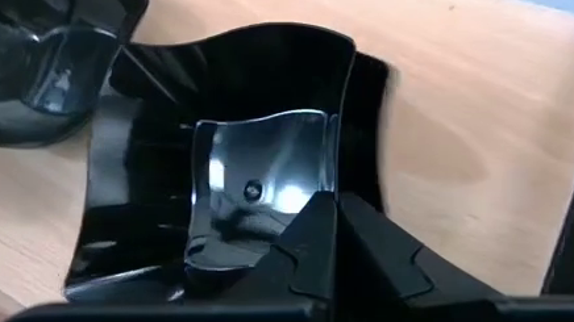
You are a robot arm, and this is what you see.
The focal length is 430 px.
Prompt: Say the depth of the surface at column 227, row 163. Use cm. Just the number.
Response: 14.4

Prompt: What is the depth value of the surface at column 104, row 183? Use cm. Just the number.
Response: 14.4

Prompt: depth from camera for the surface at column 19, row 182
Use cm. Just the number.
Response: 20.1

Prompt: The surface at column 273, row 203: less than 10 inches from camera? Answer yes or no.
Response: yes

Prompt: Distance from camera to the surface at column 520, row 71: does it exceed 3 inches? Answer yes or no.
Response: yes

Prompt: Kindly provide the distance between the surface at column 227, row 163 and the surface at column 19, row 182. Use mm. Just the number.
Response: 119

